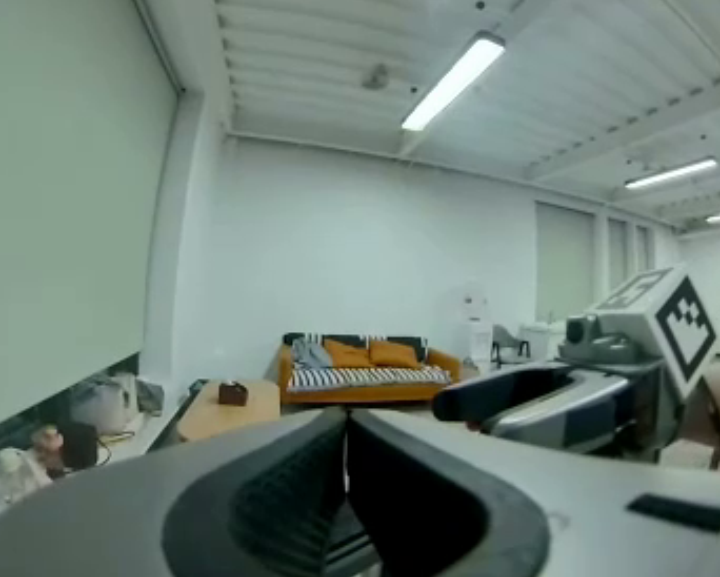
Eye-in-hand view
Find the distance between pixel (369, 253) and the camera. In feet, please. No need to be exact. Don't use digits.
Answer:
twelve feet
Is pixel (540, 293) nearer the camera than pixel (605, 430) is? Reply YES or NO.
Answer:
NO
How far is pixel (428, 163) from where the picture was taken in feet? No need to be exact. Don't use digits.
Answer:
twelve feet
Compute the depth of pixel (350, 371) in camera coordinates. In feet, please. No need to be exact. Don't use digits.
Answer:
ten feet
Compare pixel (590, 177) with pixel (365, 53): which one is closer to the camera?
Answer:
pixel (365, 53)
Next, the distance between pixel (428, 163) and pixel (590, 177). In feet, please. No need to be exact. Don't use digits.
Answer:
nine feet
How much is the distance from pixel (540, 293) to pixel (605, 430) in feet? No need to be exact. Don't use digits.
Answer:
sixteen feet
